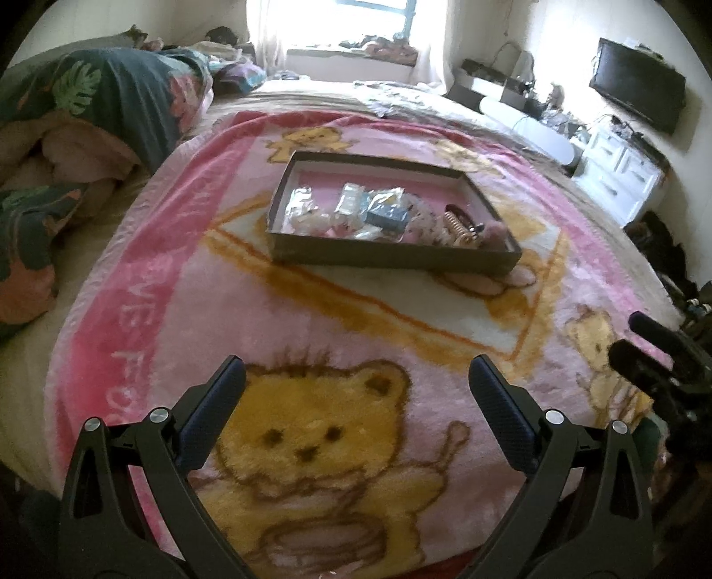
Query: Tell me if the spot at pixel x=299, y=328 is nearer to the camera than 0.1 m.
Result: nope
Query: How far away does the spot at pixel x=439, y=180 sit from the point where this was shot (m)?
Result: 0.451 m
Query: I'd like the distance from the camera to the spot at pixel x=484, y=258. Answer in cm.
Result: 29.4 cm
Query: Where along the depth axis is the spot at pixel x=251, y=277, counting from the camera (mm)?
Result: 266 mm
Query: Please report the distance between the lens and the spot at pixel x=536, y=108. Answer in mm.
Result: 1589 mm
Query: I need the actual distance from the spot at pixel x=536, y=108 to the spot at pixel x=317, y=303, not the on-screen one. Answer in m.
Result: 2.566 m
